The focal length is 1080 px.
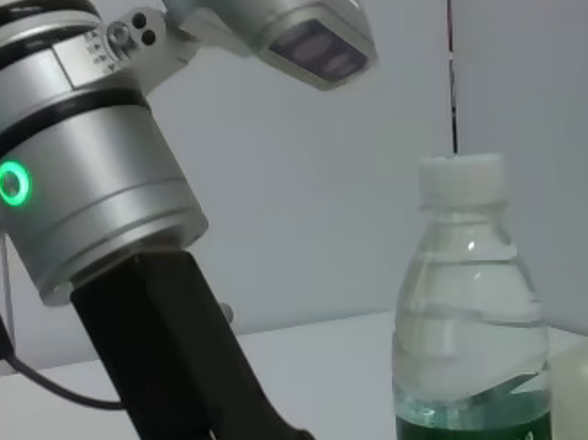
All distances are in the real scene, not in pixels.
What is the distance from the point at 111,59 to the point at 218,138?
1.862ft

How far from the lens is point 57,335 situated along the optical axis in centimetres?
90.1

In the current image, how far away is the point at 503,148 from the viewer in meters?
0.94

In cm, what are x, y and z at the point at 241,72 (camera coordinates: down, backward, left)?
(-12.6, -92.5, 4.5)

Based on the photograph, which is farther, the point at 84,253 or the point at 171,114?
the point at 171,114

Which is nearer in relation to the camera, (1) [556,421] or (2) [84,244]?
(2) [84,244]

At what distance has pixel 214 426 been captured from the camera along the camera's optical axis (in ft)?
1.10

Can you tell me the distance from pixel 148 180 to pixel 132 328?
4.7cm

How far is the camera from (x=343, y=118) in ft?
3.17

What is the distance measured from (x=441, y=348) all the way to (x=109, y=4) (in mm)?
573

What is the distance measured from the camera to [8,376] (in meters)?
0.88

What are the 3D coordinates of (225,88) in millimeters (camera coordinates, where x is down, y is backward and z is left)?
(-112, -922, 58)

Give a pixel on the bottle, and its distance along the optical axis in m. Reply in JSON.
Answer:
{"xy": [473, 385], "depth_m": 0.383}

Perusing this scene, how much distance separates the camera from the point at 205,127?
92.2cm

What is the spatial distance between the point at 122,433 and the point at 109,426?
18 mm

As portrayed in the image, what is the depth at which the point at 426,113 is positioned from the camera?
0.99m

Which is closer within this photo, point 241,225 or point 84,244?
point 84,244

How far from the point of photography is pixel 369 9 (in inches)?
37.72
